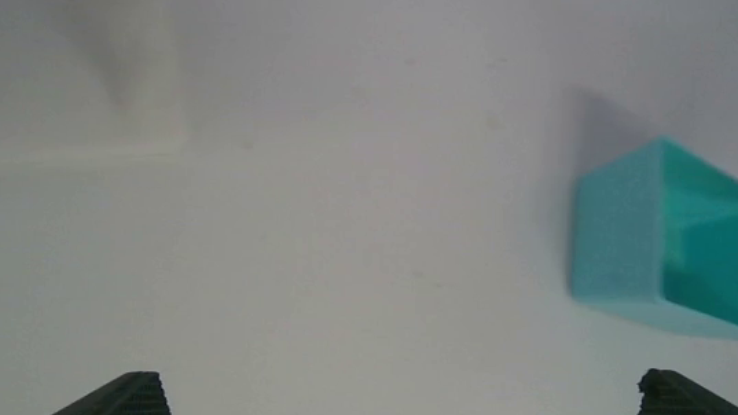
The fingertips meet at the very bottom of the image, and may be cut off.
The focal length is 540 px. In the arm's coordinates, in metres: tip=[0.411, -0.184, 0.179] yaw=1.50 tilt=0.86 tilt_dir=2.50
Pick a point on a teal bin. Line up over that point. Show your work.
Teal bin: at (675, 242)
Where the gripper would land: (193, 375)
Gap right in the image ≈ 0.364 m
Gap up in the image ≈ 0.090 m
Image right, in the arm's axes = (cos(yaw), sin(yaw)) = (cos(1.50), sin(1.50)) = (0.071, 0.997)
Image up, in the arm's axes = (-sin(yaw), cos(yaw)) = (-0.997, 0.071)
Move = gap right · image right + gap up · image up = 0.364 · (0.071, 0.997) + 0.090 · (-0.997, 0.071) = (-0.064, 0.369) m
Goal = tip + move = (0.411, -0.184) + (-0.064, 0.369) = (0.347, 0.185) m
Distance to move = √((-0.064)² + 0.369²) = 0.375 m
Lined up already (within 0.02 m)? 0.375 ≥ 0.02, so no
